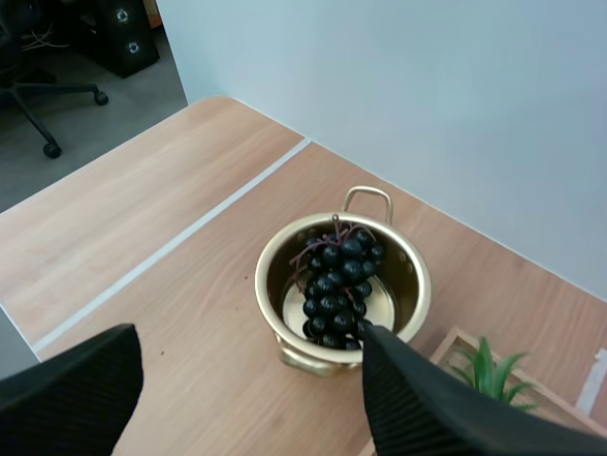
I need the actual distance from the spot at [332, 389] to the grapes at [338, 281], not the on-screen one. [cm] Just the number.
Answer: 10
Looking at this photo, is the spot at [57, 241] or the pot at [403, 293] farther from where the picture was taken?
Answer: spot at [57, 241]
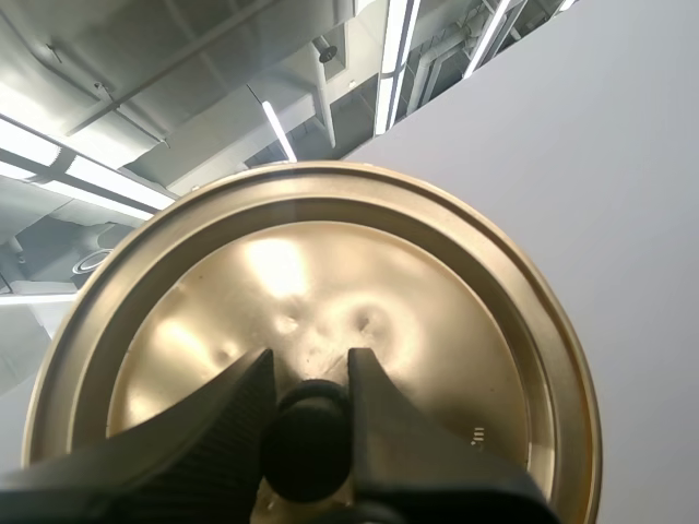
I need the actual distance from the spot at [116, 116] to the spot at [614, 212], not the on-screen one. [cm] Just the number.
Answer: 28
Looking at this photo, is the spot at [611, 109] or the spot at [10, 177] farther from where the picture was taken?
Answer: spot at [10, 177]
